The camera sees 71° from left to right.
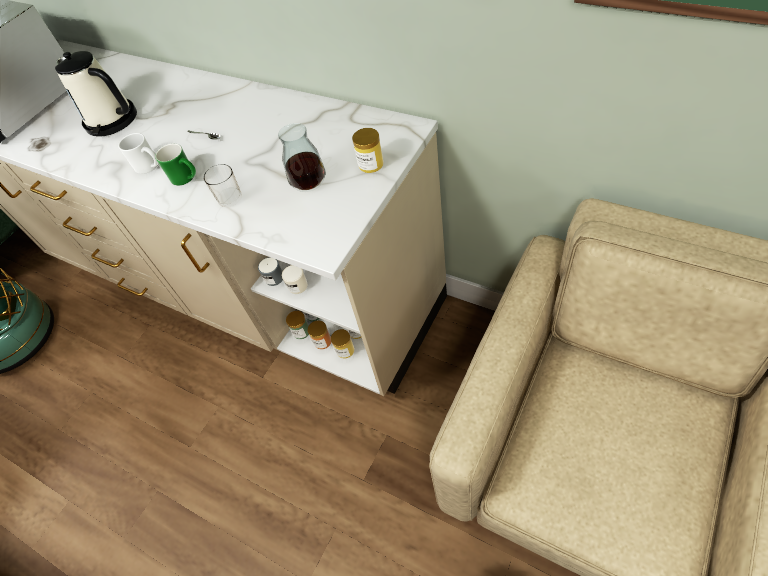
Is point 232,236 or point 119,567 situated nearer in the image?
point 232,236

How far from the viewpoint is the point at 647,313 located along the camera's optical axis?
4.573 feet

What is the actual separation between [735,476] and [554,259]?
28.43 inches

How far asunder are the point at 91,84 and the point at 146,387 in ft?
3.945

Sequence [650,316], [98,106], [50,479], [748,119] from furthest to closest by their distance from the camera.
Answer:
[50,479]
[98,106]
[650,316]
[748,119]

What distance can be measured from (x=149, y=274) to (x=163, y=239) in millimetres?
440

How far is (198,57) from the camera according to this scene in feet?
6.308

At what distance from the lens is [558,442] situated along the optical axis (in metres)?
1.485

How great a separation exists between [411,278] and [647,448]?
86.5cm

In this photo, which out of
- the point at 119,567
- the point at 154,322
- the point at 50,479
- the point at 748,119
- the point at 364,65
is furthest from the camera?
the point at 154,322

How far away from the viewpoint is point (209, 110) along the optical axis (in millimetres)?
1810

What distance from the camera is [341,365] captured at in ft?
6.803

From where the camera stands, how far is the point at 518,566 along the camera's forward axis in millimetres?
1706

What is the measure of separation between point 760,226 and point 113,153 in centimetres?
188.5

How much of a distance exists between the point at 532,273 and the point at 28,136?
1747 mm

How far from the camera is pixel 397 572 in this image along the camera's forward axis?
1.742 metres

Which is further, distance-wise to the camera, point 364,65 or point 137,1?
point 137,1

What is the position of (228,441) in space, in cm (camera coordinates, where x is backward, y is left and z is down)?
(-208.1, 59.6, 58.8)

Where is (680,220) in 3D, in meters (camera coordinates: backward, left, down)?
(-1.413, -0.772, -0.176)

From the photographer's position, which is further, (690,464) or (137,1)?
(137,1)

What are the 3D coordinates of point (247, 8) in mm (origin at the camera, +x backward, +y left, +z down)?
(-1638, 412, -843)

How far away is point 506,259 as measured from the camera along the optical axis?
6.505 feet

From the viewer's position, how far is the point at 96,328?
2.490m
